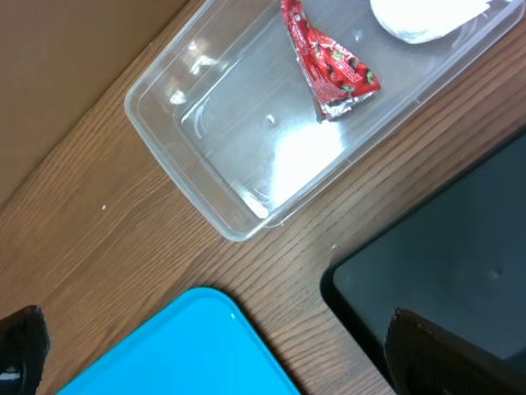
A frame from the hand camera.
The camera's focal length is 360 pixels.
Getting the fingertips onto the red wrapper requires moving 128 mm right, 28 mm up and 304 mm forward.
